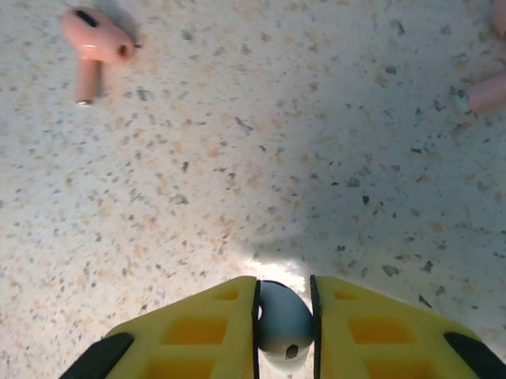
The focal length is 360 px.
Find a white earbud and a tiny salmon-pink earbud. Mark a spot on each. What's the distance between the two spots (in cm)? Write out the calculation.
White earbud: pixel (284, 327), depth ≈ 8.2 cm
Tiny salmon-pink earbud: pixel (98, 41), depth ≈ 11.4 cm
Offset across the image ≈ 9.6 cm
Depth offset = 11.4 − 8.2 = 3.2 cm
Straight-line distance = √(offset across the image² + depth offset²) = √(9.6² + 3.2²) = 10.1 cm
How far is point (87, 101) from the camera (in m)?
0.12
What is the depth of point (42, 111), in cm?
14.3
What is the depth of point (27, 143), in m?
0.15
